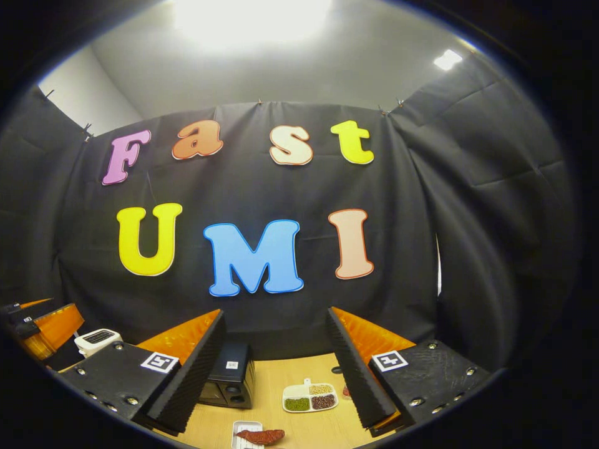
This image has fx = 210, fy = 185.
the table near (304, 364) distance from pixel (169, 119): 138 centimetres
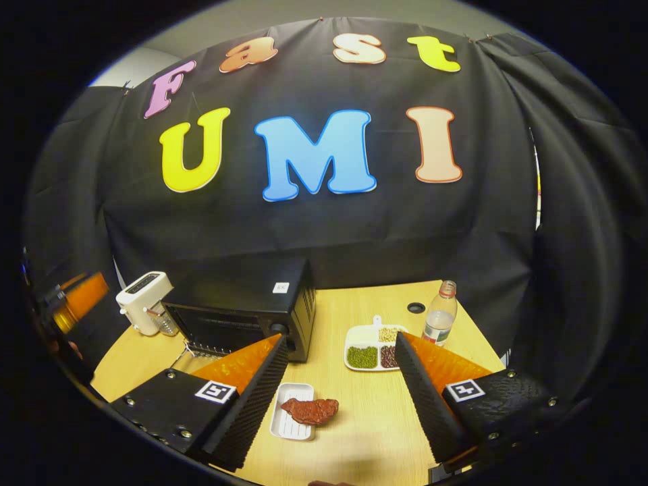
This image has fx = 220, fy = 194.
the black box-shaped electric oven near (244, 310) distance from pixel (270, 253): 32 centimetres
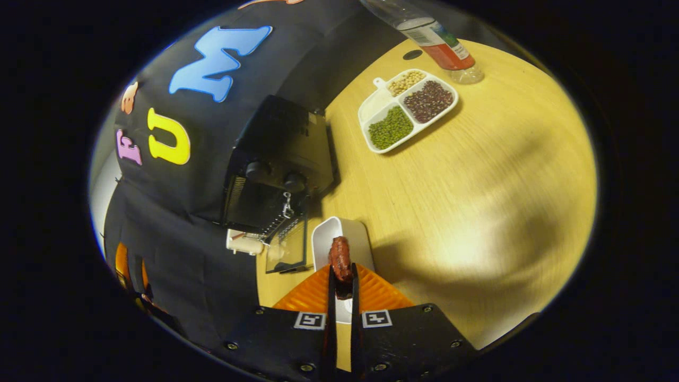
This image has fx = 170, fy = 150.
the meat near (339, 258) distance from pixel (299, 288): 4 centimetres
